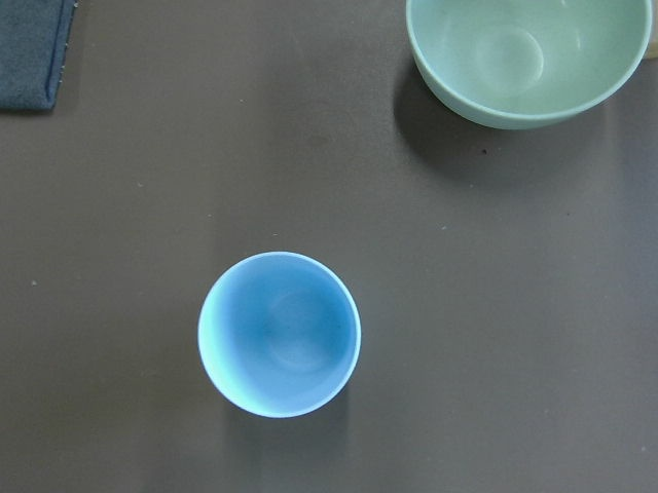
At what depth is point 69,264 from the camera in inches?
12.79

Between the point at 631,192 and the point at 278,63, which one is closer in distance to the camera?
the point at 631,192

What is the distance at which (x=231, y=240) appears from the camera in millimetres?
318

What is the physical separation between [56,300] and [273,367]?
0.158 metres

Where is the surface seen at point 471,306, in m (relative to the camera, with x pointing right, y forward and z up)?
(0.088, 0.297, -0.039)

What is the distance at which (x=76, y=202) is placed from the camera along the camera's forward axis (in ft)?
1.089

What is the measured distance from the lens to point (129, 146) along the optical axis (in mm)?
336

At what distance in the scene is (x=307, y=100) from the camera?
33.0cm

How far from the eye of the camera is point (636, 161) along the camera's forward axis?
30.3cm

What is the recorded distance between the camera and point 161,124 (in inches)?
13.24

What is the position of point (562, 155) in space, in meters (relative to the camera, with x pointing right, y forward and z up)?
(0.151, 0.308, 0.058)

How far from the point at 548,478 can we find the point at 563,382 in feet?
0.183

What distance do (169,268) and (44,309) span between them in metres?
0.090

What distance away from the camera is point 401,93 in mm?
325

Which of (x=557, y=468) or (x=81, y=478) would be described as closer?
(x=557, y=468)

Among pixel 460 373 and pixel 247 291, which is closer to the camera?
pixel 247 291

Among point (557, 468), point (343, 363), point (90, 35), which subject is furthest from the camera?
point (90, 35)

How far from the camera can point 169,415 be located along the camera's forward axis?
302 millimetres

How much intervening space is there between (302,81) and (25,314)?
248mm

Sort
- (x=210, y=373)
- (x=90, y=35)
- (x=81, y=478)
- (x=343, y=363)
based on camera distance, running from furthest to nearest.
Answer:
1. (x=90, y=35)
2. (x=81, y=478)
3. (x=343, y=363)
4. (x=210, y=373)

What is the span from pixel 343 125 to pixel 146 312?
18.2 cm

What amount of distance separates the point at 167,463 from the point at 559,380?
247 mm

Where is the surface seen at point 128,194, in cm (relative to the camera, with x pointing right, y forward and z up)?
(-14.0, 33.0, 3.5)
